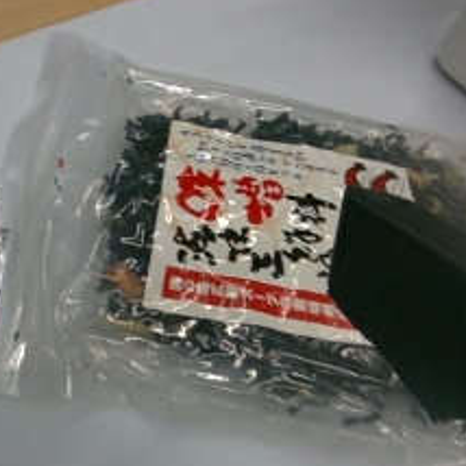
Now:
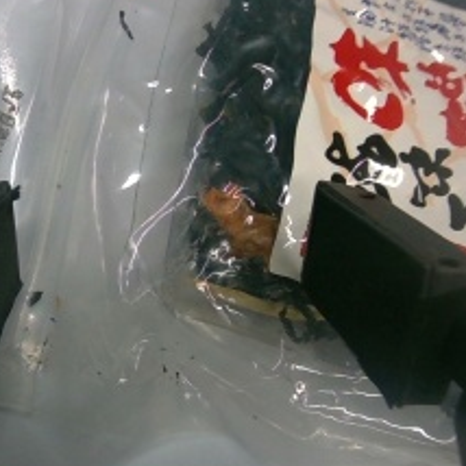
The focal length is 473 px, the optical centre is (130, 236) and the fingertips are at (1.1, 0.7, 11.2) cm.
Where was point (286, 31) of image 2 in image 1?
[147, 174]
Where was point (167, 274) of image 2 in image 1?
[83, 314]
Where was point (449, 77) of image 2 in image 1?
[252, 184]
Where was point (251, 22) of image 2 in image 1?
[128, 172]
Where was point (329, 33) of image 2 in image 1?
[175, 170]
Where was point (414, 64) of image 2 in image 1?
[229, 180]
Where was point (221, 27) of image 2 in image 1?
[113, 176]
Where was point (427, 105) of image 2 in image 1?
[236, 203]
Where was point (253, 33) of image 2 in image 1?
[128, 179]
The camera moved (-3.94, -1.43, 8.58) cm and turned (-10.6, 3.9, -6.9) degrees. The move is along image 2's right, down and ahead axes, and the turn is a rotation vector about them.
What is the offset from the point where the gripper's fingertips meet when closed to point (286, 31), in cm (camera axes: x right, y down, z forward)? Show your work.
Same point in image 1: (147, 174)
Lens distortion: small
With the camera's turn undone = (147, 174) rotated by (10.6, -3.9, 6.9) degrees = (128, 83)
Parallax in x = 128 - 286 = -158 px
Pixels from centre = 128 - 130 = -2 px
Depth = (focal length * move right - pixels from centre * move ahead) / parallax = (473 * (-3.94) - (-2) * 8.58) / (-158) = (-1863.62 - (-17.16)) / (-158) = -1846.46 / (-158) = 11.7 cm
Right of the camera = (x - centre x) * depth / focal length = (286 - 130) * 11.7 / 473 = 3.9 cm
Down from the camera = (y - centre y) * depth / focal length = (31 - 236) * 11.7 / 473 = -5.1 cm
Offset = (right, down, depth) - fingertips = (3.9, -5.1, 11.7) - (1.1, 0.7, 11.2) = (2.8, -5.8, 0.5) cm
Between the fingers? no
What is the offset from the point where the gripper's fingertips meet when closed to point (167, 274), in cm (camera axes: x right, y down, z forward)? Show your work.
Same point in image 1: (83, 314)
Lens distortion: small
With the camera's turn undone = (83, 314) rotated by (10.6, -3.9, 6.9) degrees = (47, 218)
Parallax in x = 47 - 167 = -120 px
Pixels from centre = 47 - 130 = -83 px
Depth = (focal length * move right - pixels from centre * move ahead) / parallax = (473 * (-3.94) - (-83) * 8.58) / (-120) = (-1863.62 - (-712.14)) / (-120) = -1151.48 / (-120) = 9.6 cm
Right of the camera = (x - centre x) * depth / focal length = (167 - 130) * 9.6 / 473 = 0.8 cm
Down from the camera = (y - centre y) * depth / focal length = (274 - 236) * 9.6 / 473 = 0.8 cm
Offset = (right, down, depth) - fingertips = (0.8, 0.8, 9.6) - (1.1, 0.7, 11.2) = (-0.3, 0.1, -1.6) cm
Between the fingers? yes
